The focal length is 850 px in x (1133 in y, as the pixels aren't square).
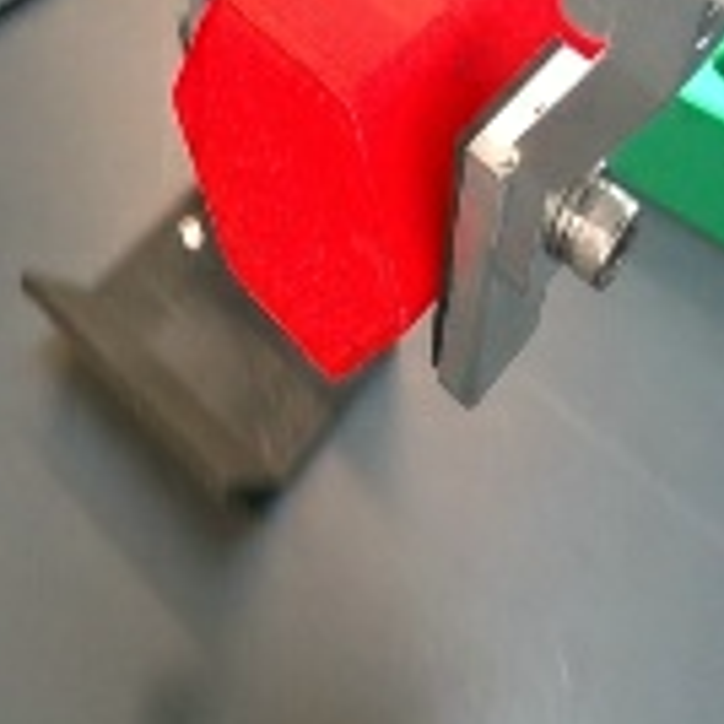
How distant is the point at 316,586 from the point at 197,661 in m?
0.049

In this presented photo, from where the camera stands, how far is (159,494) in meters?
0.336

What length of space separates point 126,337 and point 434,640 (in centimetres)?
15.9

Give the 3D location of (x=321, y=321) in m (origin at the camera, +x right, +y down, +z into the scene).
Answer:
(-0.007, -0.005, 0.134)

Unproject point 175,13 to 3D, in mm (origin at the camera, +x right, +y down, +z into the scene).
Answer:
(-108, -151, 485)

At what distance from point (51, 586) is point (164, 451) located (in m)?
0.060

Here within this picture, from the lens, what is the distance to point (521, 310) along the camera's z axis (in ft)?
0.409

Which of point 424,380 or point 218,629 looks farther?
point 424,380

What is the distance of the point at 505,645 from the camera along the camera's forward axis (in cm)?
31.1

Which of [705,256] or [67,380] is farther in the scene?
[705,256]

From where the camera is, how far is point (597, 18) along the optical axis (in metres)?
0.105

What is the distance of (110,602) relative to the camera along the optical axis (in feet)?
1.030

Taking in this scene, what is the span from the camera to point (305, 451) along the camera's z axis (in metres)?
0.345

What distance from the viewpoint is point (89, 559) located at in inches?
12.66

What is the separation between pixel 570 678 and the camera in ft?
1.004

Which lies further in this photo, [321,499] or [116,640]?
[321,499]

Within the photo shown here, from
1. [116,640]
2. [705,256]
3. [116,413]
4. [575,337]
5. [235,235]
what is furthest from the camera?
[705,256]

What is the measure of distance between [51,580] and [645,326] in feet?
0.871

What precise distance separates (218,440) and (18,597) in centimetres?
8.8

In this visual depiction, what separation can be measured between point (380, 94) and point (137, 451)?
0.849 feet

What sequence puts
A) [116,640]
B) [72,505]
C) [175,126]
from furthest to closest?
1. [175,126]
2. [72,505]
3. [116,640]

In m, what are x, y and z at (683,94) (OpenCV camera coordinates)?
(0.143, -0.090, 0.384)

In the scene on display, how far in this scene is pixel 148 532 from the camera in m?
0.328
